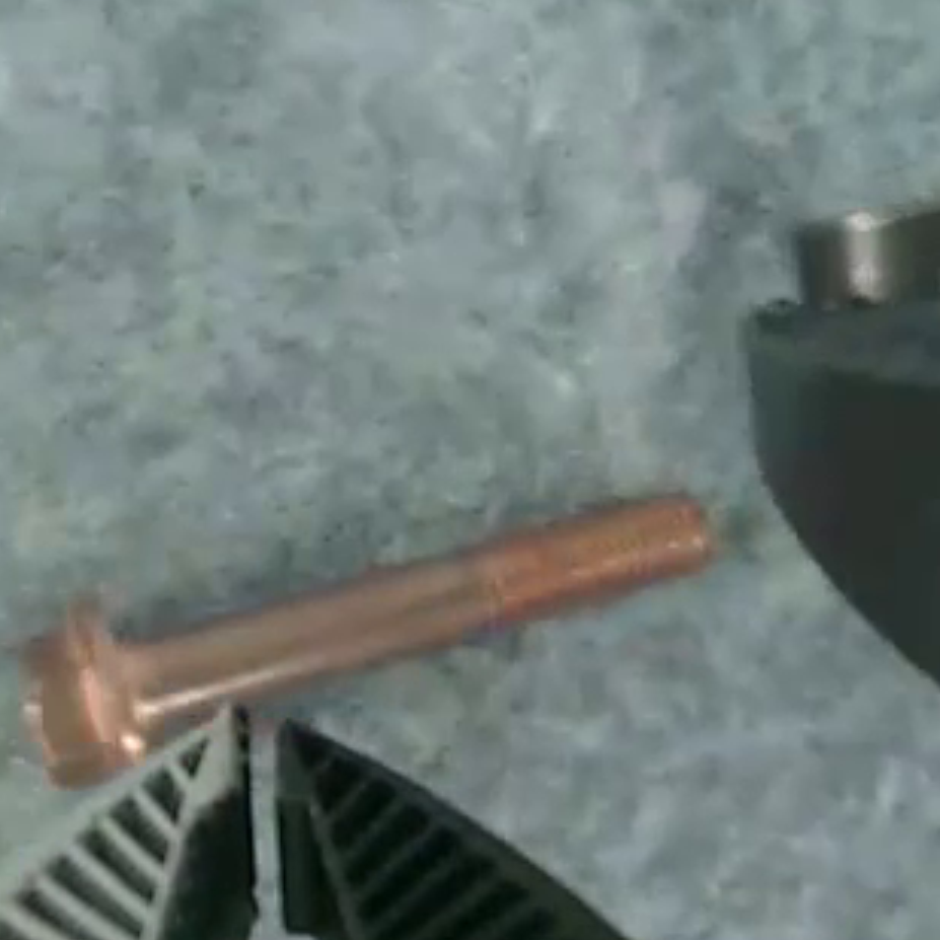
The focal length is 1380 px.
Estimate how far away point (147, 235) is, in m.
0.15
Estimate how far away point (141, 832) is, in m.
0.12
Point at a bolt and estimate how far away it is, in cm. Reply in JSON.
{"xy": [351, 631], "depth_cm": 14.7}
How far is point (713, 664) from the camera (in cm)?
15.7
